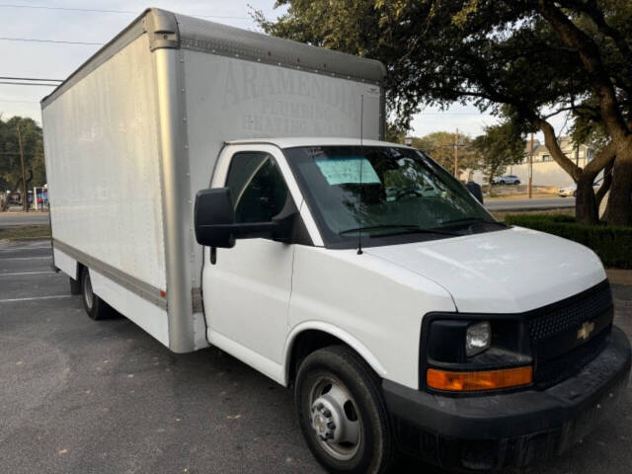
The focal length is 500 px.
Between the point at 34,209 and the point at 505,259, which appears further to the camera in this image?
the point at 34,209

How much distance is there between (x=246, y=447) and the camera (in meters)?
3.46

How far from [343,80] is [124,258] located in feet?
8.94

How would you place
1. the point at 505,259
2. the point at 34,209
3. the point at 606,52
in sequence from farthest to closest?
the point at 34,209 → the point at 606,52 → the point at 505,259

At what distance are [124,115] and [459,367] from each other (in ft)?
12.0

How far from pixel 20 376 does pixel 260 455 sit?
2.89m

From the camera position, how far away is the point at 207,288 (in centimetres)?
396

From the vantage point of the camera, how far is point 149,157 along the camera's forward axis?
4.12 metres

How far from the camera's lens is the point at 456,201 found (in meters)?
3.79

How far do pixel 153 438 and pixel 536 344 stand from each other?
8.78 feet

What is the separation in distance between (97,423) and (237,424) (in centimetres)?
109

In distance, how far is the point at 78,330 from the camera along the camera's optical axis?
6.33m

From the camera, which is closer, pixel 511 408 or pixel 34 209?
pixel 511 408

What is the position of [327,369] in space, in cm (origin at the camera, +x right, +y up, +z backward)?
(7, -78, -294)

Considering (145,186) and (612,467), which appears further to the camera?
(145,186)

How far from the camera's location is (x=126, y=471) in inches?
126

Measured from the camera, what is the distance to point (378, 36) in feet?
29.3

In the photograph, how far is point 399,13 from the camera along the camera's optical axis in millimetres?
7766

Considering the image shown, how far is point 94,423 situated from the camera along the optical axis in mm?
3861

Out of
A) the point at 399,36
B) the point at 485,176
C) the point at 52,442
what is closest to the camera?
the point at 52,442

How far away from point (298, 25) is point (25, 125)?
51750 mm

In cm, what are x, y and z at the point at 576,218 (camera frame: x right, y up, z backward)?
(617, 43, -1191)

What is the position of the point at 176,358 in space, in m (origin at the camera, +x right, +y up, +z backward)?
(-1.45, -1.26, -5.21)
